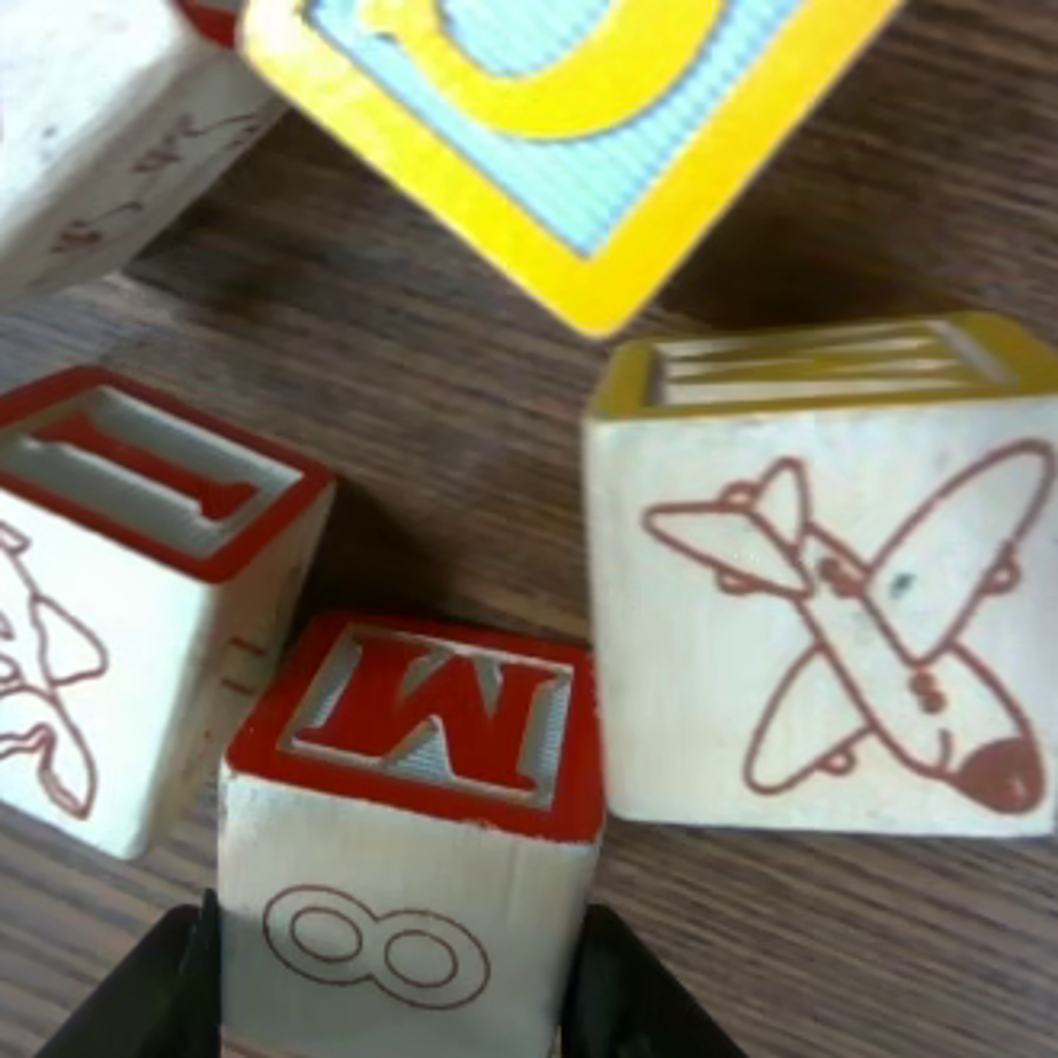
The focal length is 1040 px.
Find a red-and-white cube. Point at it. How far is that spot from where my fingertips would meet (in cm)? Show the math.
Where the fingertips would meet: pixel (391, 956), depth: about 9.5 cm
Red-and-white cube: pixel (415, 780), depth: about 8.4 cm
Forward = object depth - fingertip depth = 8.4 - 9.5 = -1.1 cm
Right of the fingertips: about 0.2 cm
Down from the fingertips: about -1.8 cm
Distance = sqrt(forward^2 + right^2 + down^2) = sqrt((-1.1)^2 + 0.2^2 + (-1.8)^2) = 2.1 cm
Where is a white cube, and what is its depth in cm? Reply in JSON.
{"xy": [841, 469], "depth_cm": 6.2}
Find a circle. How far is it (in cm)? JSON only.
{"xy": [428, 960], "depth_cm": 8.6}
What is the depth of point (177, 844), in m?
0.131
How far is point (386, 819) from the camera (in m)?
0.082
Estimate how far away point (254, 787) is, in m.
0.084
